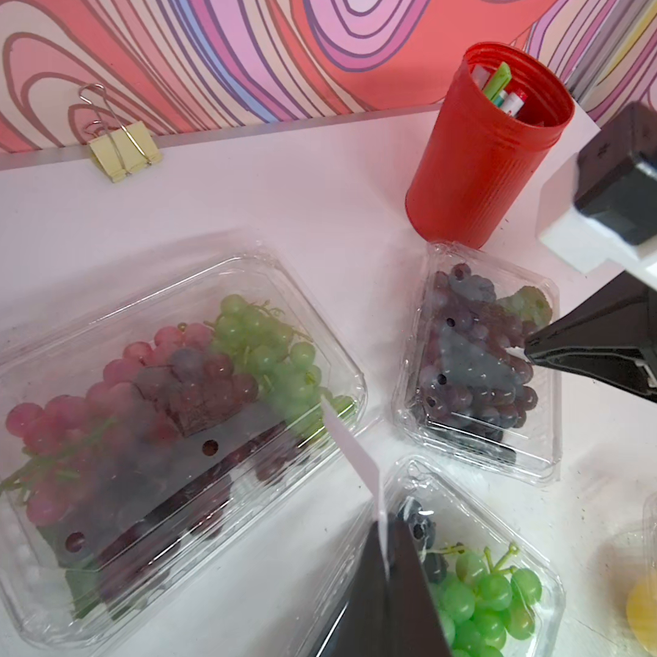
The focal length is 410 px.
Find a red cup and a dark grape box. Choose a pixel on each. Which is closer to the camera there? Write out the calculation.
Red cup: at (488, 148), depth ≈ 35.1 cm
Dark grape box: at (475, 403), depth ≈ 29.7 cm
Compare the depths: 29.7 < 35.1
Closer to the camera: dark grape box
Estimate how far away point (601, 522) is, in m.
0.351
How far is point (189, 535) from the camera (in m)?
0.224
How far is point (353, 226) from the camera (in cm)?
43.0
